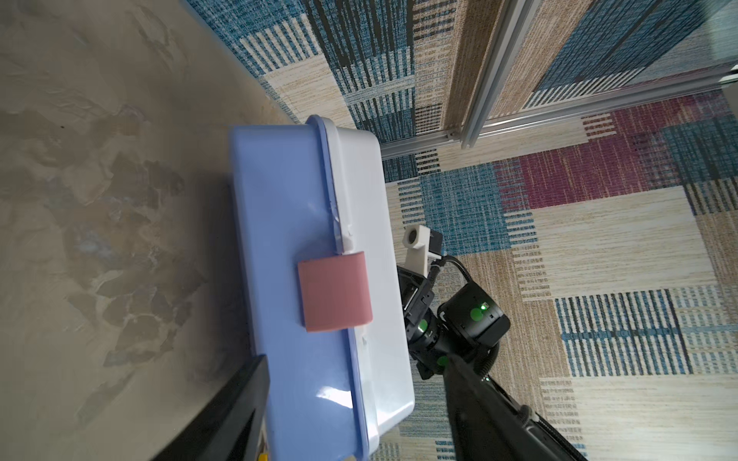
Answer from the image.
> Point <200, 102> is how far from the camera? Reply in plain English.
Its depth is about 27.6 centimetres.
> Point <84, 412> is how far from the camera? Reply in plain English.
Its depth is about 14.9 centimetres.
> Point <359, 93> is how far from the camera? Reply in plain English.
Its depth is about 51.9 centimetres.
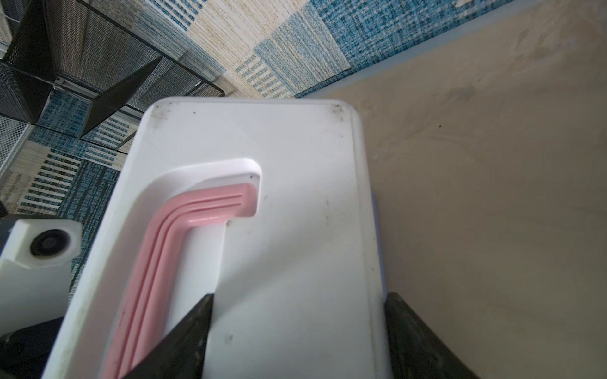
> Point <383, 59> is how far from the camera? Reply in plain English.
Its depth is about 32.3 centimetres.
> Point <82, 146> is how far from the camera? Reply in plain English.
Its depth is about 58.5 centimetres.
> Point <168, 140> is how far from the camera? Reply in plain English.
Its depth is about 12.0 centimetres.
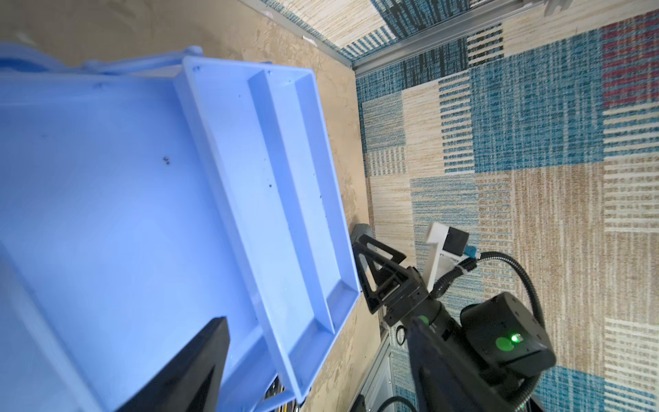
> Point <390, 95> is how far from the camera? Reply in plain English.
Its depth is about 61.0 centimetres.
> Point <566, 97> is how far from the camera? Reply in plain English.
Its depth is about 42.9 centimetres.
> Point <415, 227> is how far from the camera? Reply in plain English.
Its depth is about 62.5 centimetres.
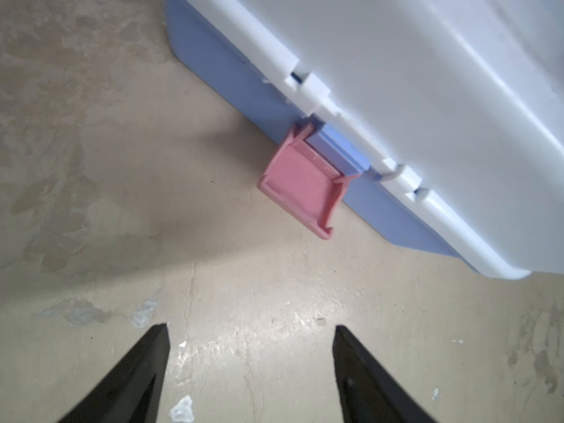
> Point <96, 392> is how far from the camera? Reply in plain English.
Its depth is about 5.8 centimetres.
> Point <447, 261> is how far from the camera? Reply in plain English.
Its depth is about 25.3 centimetres.
> Point <410, 391> is how far from the camera? Reply in plain English.
Its depth is about 23.3 centimetres.
